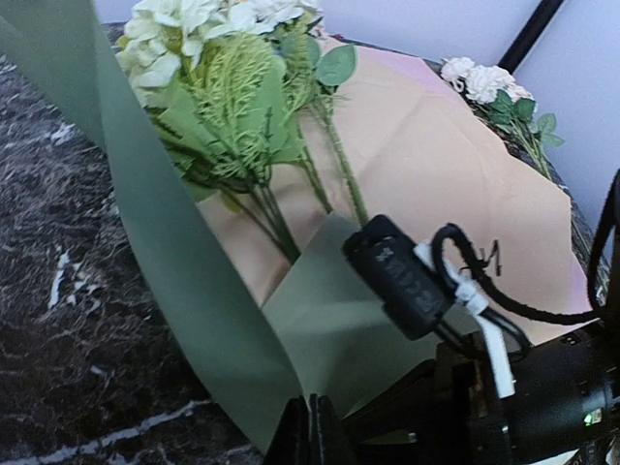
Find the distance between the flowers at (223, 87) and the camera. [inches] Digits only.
7.9

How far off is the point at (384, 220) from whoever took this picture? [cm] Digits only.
13.5

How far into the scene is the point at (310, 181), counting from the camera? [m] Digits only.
0.268

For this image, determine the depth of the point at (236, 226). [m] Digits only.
0.232

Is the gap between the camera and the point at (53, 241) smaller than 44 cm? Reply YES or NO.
YES

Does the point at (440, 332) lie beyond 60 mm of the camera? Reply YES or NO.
YES

